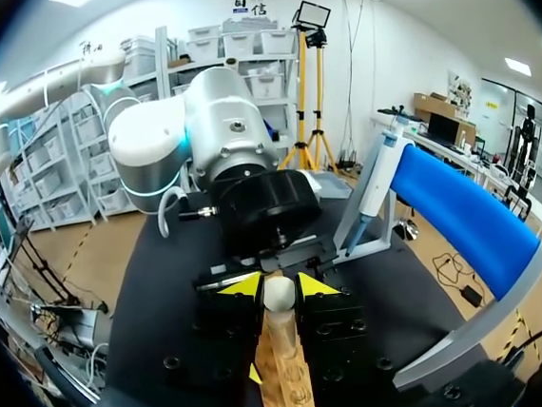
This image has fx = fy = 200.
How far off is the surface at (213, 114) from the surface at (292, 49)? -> roughly 5.8 feet
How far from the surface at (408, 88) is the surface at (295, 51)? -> roughly 6.8 feet
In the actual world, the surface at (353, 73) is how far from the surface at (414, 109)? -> roughly 4.4 feet
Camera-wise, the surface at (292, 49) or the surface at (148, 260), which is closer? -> the surface at (148, 260)
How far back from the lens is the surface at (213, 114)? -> roughly 0.6 feet
